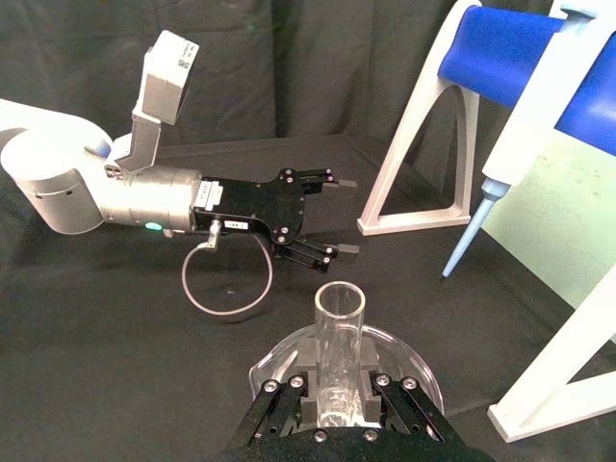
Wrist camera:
<question>In this picture, how far from the camera is the spot at pixel (586, 92) in mm? Tell me briefly.</question>
<answer>Around 256 millimeters.</answer>
<question>Along the viewing direction, how far away is the spot at pixel (98, 347) in mm? Answer in a sentence.</question>
<answer>That's 346 millimeters.</answer>
<question>Quick one: depth of the spot at pixel (588, 354) in mm? Tell me briefly.</question>
<answer>Approximately 246 millimeters.</answer>
<question>Does the spot at pixel (217, 196) appear closer to the camera than the spot at pixel (572, 134) in this picture? Return a boolean.</question>
<answer>false</answer>
